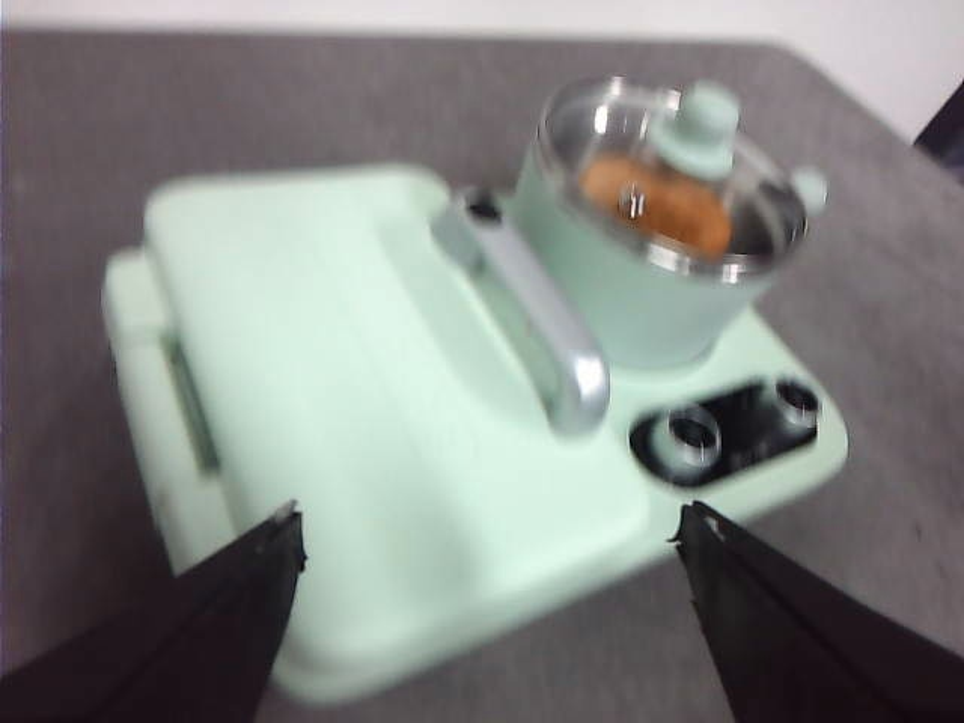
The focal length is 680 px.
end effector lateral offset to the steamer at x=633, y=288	Right: 6.8 cm.
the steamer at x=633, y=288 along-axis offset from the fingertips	22.6 cm.
